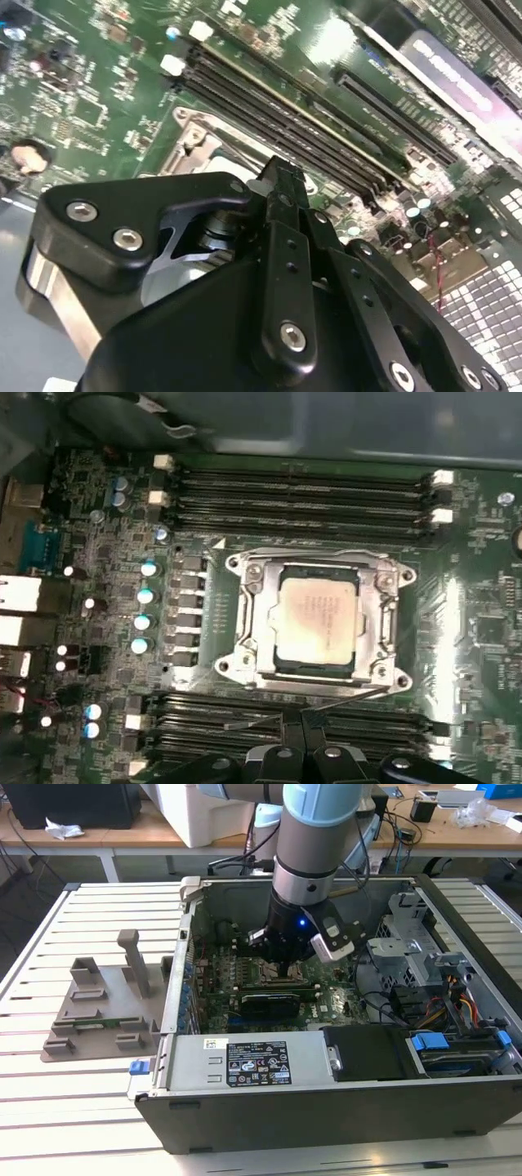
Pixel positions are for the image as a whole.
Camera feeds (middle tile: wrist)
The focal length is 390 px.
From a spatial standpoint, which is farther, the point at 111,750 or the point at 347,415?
the point at 111,750

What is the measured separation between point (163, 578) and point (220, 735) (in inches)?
3.57

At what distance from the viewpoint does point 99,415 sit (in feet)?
0.642

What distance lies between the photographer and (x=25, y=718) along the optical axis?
0.211 m

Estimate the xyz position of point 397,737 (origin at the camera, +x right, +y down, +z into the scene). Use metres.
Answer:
(0.070, 0.077, 0.197)

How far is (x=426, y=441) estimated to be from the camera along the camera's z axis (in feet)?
0.633

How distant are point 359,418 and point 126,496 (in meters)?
0.134

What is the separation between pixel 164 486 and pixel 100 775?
159 mm

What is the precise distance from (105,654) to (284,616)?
10.2 centimetres

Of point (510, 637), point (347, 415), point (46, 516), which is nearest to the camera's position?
point (347, 415)

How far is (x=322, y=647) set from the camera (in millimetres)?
201

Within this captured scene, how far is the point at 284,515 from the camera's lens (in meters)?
0.216

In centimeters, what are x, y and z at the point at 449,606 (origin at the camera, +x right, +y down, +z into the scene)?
(10.1, 1.0, 20.5)

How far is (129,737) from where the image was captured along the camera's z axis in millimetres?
196

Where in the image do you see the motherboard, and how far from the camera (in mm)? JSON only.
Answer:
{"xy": [495, 631], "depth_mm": 201}

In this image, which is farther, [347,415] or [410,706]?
[410,706]

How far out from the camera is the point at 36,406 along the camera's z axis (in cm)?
17.9

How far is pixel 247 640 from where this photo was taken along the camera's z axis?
0.688ft
